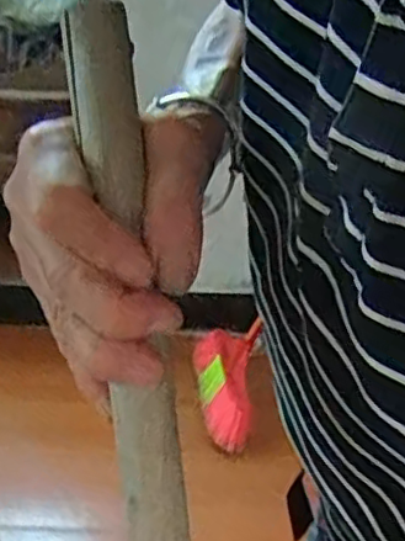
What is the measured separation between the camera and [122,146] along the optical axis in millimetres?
281

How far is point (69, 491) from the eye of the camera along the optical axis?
1533 millimetres

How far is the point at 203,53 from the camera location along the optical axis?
43.2cm

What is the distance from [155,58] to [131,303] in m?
1.43

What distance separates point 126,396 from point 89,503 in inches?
52.21

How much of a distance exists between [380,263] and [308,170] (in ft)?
0.18

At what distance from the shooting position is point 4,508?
142.8 cm

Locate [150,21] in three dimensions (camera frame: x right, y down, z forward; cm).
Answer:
(-10.8, -50.3, 162.6)

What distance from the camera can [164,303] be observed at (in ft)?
0.88

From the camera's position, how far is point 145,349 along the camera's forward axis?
0.27 metres

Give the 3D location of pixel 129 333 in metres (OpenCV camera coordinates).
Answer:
(-0.026, 0.022, 0.268)

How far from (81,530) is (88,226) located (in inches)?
49.99

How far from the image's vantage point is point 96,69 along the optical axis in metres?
0.28

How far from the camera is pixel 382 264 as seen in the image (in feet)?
0.81

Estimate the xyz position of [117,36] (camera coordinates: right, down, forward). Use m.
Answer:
(-0.031, -0.083, 0.284)

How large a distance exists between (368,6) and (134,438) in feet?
0.54

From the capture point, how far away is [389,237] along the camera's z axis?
9.59 inches
